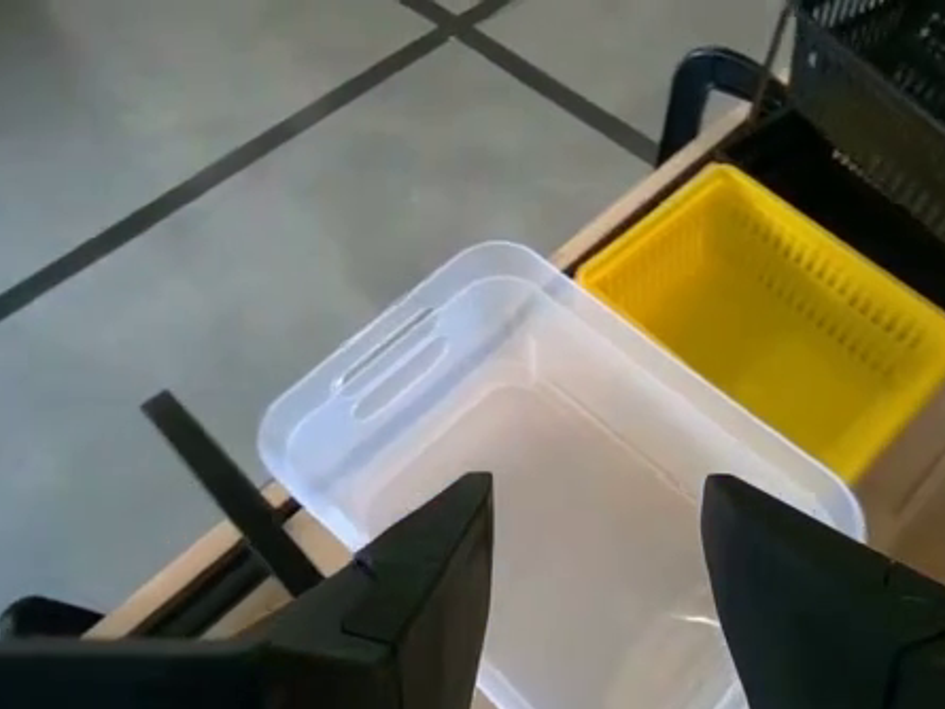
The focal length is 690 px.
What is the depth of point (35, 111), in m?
1.913
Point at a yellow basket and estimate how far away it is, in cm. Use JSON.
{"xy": [763, 300], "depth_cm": 41.6}
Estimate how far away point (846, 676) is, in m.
0.067
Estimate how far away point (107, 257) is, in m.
1.652
